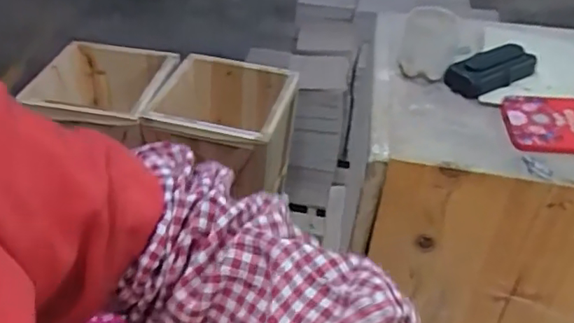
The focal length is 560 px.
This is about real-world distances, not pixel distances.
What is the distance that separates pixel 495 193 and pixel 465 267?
0.106 meters

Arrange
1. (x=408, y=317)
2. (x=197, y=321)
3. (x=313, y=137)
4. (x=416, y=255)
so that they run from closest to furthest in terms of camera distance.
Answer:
(x=408, y=317), (x=197, y=321), (x=416, y=255), (x=313, y=137)

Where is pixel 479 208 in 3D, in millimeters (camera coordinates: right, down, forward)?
(185, 45, 542)

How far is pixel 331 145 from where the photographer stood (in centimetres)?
178.2

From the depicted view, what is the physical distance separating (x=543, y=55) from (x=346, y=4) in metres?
1.289

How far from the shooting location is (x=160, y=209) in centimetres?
30.4

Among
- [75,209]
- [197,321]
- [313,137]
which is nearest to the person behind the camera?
[75,209]

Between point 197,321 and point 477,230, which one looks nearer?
point 197,321

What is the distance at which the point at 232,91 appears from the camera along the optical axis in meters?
1.172

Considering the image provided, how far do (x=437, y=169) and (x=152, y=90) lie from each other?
801 millimetres

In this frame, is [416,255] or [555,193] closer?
[555,193]

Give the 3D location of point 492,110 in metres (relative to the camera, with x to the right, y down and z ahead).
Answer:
(0.223, -0.056, 0.617)

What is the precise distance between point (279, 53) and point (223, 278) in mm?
1943

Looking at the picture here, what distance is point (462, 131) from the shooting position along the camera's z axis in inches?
23.13

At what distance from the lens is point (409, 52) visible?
0.674 metres

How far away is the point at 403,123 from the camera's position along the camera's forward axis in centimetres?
58.7

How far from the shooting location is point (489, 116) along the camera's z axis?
2.008 feet

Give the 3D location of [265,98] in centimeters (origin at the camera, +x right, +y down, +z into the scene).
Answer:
(-4.5, -12.9, 114.4)

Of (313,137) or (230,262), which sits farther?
(313,137)

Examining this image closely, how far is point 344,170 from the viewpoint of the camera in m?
2.053

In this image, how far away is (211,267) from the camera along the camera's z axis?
30.4 cm

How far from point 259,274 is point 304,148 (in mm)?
1532

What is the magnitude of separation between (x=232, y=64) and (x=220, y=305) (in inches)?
36.26
